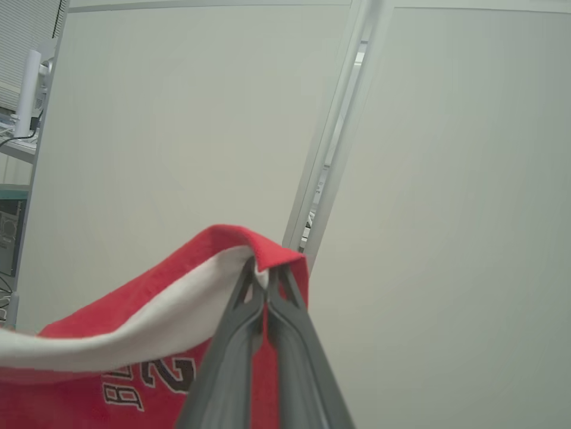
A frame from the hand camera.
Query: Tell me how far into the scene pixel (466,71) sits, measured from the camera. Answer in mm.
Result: The camera is 510 mm from pixel (466,71).
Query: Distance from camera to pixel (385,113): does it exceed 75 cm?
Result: No.
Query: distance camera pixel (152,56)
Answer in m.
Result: 0.754 m, roughly.
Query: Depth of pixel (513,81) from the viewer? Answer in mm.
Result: I'd estimate 485 mm.
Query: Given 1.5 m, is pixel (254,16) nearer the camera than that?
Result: Yes.
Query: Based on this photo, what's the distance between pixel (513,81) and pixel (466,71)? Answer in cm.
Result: It's about 6.9 cm.
